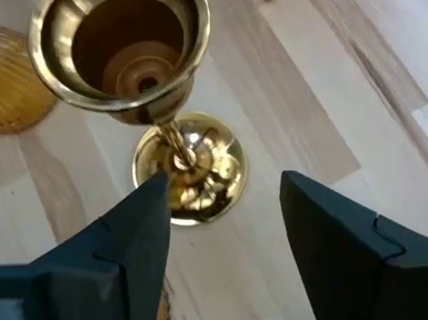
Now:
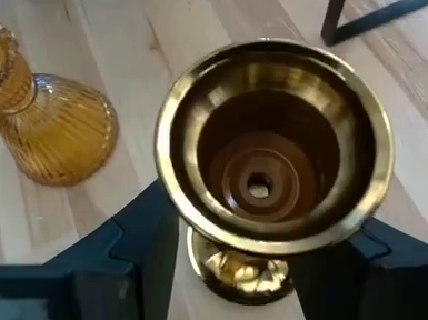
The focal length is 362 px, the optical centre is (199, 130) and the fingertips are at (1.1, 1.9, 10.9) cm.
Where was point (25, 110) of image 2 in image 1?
out of view
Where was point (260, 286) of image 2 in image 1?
[203, 203]
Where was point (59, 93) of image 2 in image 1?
out of view
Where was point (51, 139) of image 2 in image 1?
out of view
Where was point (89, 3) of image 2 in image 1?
out of view
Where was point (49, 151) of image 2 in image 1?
out of view
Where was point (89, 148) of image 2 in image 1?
[35, 95]
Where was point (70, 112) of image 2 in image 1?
[13, 60]
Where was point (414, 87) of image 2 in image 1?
[338, 22]
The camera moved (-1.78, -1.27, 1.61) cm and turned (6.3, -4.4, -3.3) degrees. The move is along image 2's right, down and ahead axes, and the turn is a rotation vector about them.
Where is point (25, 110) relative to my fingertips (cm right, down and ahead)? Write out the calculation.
Same point in image 1: out of view, so can't triangulate
Depth ≈ 17.9 cm
Right of the camera = (x − centre x) × depth ÷ focal length = (25 − 199) × 17.9 ÷ 362 = -8.6 cm
Down from the camera = (y − centre y) × depth ÷ focal length = (110 − 130) × 17.9 ÷ 362 = -1.0 cm
From the fingertips = (right, down, depth) − fingertips = (-8.6, -1.0, 17.9) − (1.1, 1.9, 10.9) = (-9.7, -2.9, 7.0) cm
Is that point where the fingertips would close? no
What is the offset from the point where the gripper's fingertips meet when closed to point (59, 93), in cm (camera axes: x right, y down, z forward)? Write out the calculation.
Same point in image 1: out of view, so can't triangulate
Depth ≈ 19.8 cm
Right of the camera = (x − centre x) × depth ÷ focal length = (59 − 199) × 19.8 ÷ 362 = -7.7 cm
Down from the camera = (y − centre y) × depth ÷ focal length = (93 − 130) × 19.8 ÷ 362 = -2.0 cm
From the fingertips = (right, down, depth) − fingertips = (-7.7, -2.0, 19.8) − (1.1, 1.9, 10.9) = (-8.8, -3.9, 8.9) cm
Is that point where the fingertips would close? no
